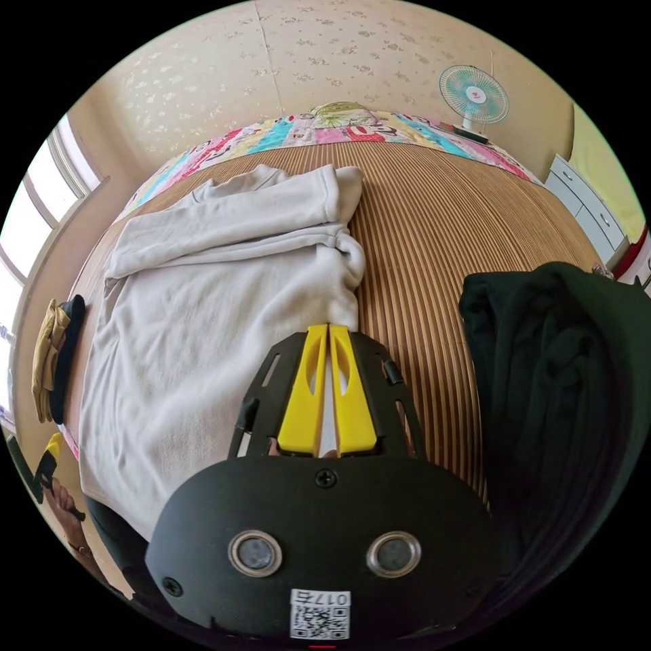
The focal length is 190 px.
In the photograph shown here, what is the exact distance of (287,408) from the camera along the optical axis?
71 mm

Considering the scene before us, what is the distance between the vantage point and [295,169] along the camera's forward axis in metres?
0.290

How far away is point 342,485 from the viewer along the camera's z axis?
42 millimetres

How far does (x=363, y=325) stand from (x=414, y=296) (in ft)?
0.192

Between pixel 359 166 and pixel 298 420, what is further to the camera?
pixel 359 166

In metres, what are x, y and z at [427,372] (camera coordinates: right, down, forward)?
(0.082, 0.032, 0.136)

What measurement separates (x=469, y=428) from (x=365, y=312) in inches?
5.23

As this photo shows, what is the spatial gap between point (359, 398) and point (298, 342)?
47 mm

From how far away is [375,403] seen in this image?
0.072 metres

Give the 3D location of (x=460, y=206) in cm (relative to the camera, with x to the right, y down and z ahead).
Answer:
(21.7, -20.0, 21.4)

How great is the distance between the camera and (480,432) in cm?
11.0

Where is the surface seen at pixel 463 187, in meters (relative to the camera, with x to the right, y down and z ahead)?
(0.271, -0.281, 0.241)

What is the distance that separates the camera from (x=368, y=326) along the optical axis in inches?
6.13

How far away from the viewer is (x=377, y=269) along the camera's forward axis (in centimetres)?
17.7

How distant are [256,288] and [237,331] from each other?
0.145 ft

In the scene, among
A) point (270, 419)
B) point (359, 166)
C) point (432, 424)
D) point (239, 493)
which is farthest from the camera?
point (359, 166)

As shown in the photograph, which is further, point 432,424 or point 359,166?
point 359,166

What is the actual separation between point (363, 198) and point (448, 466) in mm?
321

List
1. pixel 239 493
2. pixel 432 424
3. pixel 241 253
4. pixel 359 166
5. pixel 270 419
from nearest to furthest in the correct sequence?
pixel 239 493 < pixel 270 419 < pixel 432 424 < pixel 241 253 < pixel 359 166

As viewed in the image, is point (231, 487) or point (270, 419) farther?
point (270, 419)

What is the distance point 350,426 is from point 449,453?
0.369 ft

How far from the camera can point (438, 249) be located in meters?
0.182

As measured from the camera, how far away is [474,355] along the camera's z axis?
12.6 cm
